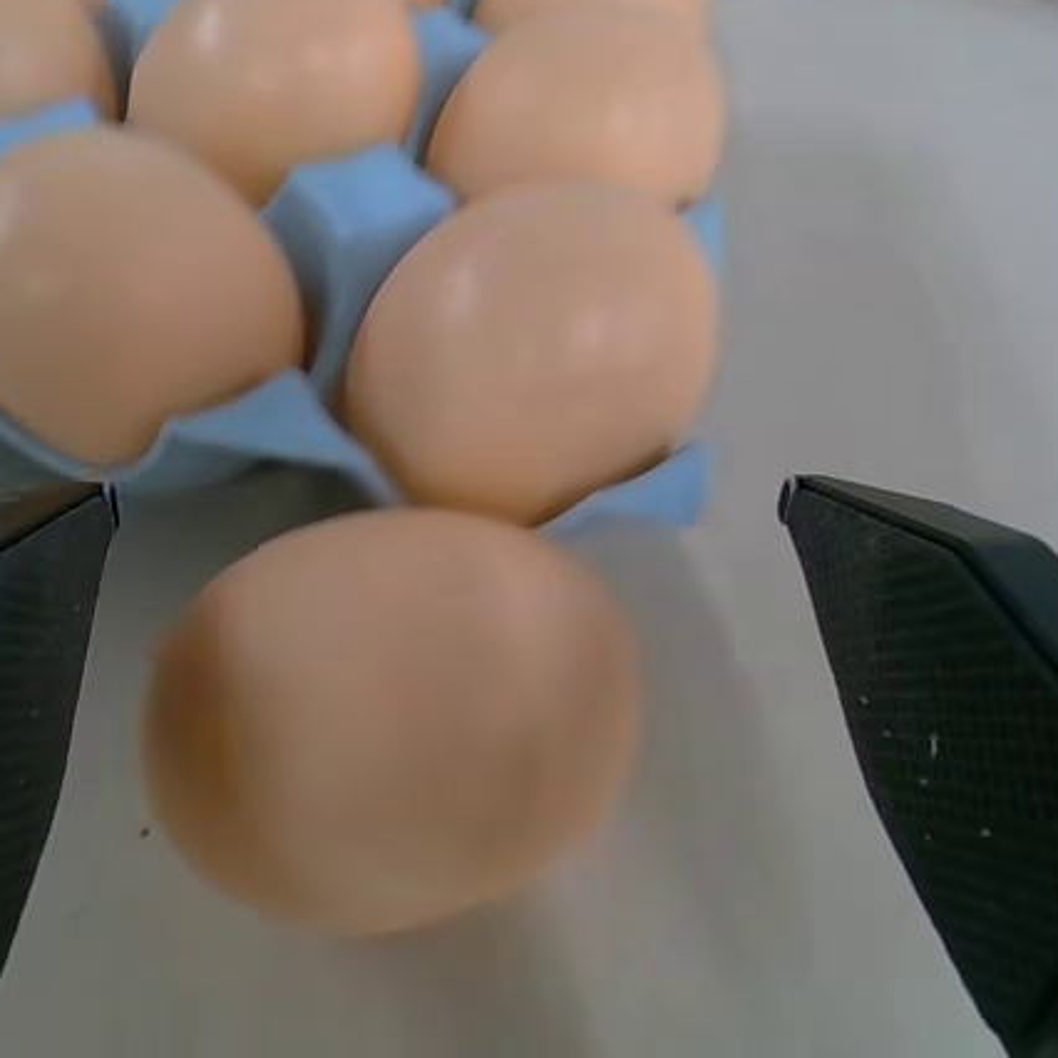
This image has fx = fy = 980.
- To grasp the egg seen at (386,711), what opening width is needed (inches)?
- 1.7 inches
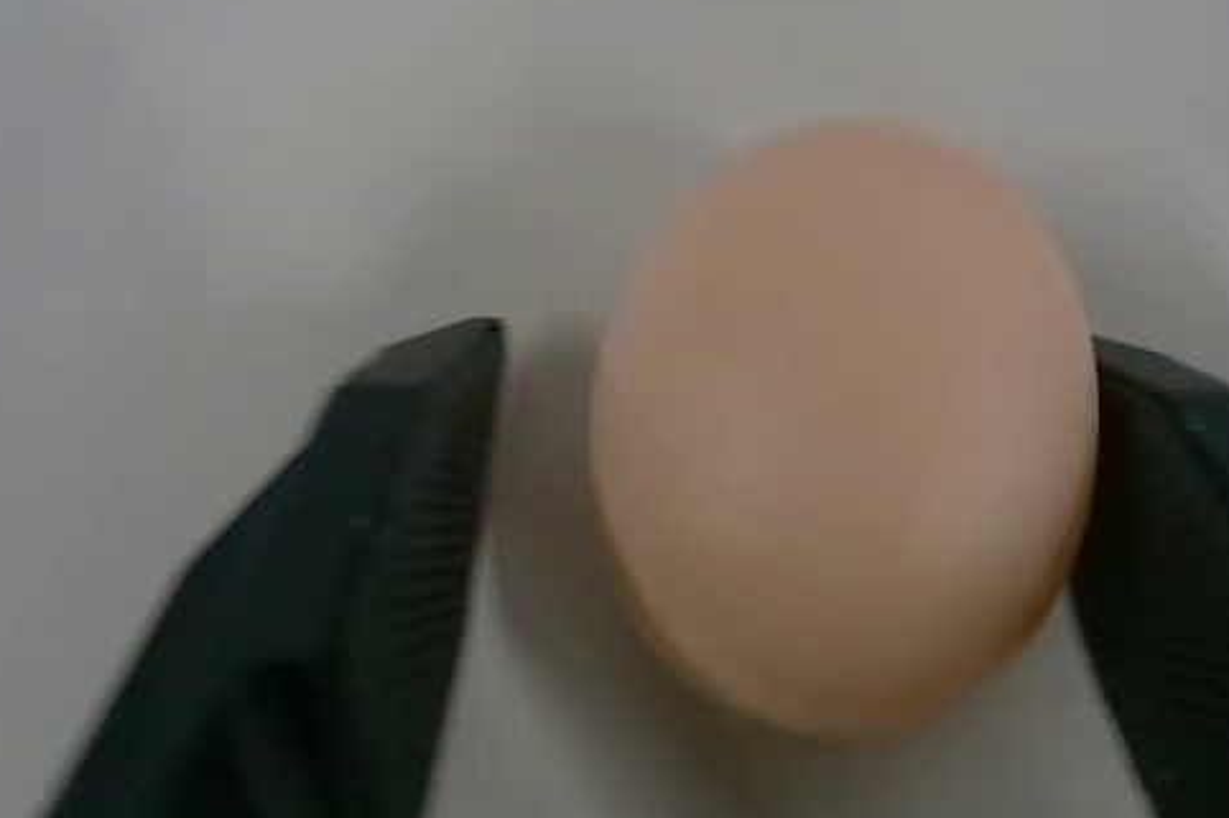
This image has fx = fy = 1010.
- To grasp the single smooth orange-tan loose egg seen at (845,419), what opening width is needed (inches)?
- 1.6 inches
